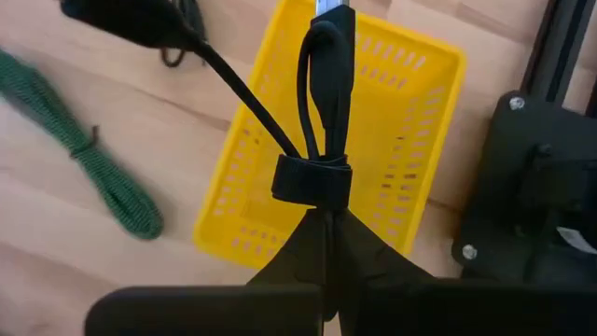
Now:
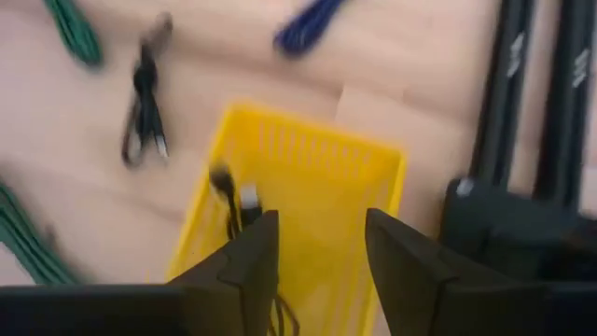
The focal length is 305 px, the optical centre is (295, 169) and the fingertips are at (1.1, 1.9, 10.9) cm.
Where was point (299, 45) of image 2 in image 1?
out of view
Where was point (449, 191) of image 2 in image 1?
[499, 106]
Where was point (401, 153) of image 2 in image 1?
[461, 57]
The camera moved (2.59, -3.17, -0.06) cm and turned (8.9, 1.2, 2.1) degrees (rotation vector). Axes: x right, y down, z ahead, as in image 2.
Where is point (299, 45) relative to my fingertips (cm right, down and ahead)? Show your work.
In image 1: out of view, so can't triangulate
Depth ≈ 25.3 cm
Right of the camera = (x - centre x) · depth / focal length = (299 - 295) · 25.3 / 305 = 0.3 cm
Down from the camera = (y - centre y) · depth / focal length = (45 - 169) · 25.3 / 305 = -10.3 cm
From the fingertips = (right, down, depth) - fingertips = (0.3, -10.3, 25.3) - (1.1, 1.9, 10.9) = (-0.8, -12.2, 14.4) cm
Between the fingers? no
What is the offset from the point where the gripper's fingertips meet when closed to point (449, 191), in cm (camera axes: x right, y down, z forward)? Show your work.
In image 1: (499, 106)
Lens distortion: small
With the camera's turn undone = (499, 106) rotated by (-8.9, -1.2, -2.1) degrees = (484, 148)
Parallax in y = 148 - 191 = -43 px
Pixels from centre = 148 - 169 = -21 px
Depth = (focal length · move down - pixels from centre · move ahead) / parallax = (305 · (-3.17) - (-21) · (-0.06)) / (-43) = (-966.85 - 1.26) / (-43) = -968.11 / (-43) = 22.5 cm
Right of the camera = (x - centre x) · depth / focal length = (449 - 295) · 22.5 / 305 = 11.4 cm
Down from the camera = (y - centre y) · depth / focal length = (191 - 169) · 22.5 / 305 = 1.6 cm
From the fingertips = (right, down, depth) - fingertips = (11.4, 1.6, 22.5) - (1.1, 1.9, 10.9) = (10.3, -0.3, 11.6) cm
Between the fingers? no
